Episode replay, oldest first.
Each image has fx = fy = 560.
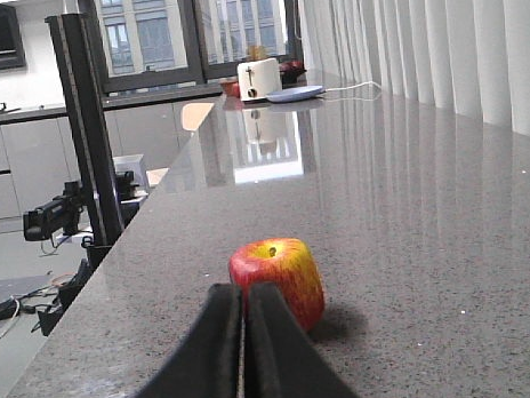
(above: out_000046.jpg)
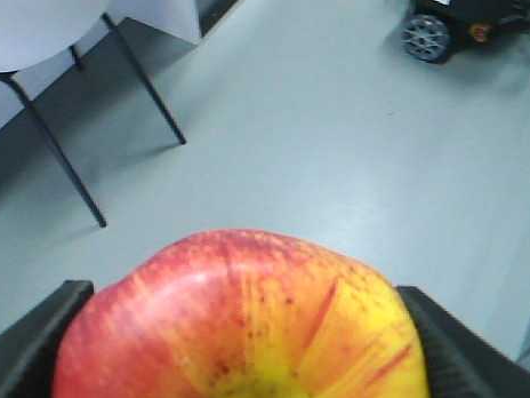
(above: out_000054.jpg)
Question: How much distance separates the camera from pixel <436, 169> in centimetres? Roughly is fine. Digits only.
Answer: 161

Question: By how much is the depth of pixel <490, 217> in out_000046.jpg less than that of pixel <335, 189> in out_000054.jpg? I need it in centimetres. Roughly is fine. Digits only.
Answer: 96

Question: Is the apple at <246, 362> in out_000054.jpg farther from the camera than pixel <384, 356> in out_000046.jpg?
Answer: No

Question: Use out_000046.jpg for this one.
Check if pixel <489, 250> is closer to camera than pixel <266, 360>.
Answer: No

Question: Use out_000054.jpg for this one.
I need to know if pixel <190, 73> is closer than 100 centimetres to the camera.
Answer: No

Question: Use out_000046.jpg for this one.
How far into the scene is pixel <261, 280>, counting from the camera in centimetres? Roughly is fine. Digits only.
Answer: 40

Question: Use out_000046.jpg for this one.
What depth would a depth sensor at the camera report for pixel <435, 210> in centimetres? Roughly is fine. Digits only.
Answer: 67

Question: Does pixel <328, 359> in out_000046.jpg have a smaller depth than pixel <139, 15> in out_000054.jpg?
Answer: Yes

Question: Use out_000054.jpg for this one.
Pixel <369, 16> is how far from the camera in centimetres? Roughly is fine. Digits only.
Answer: 200

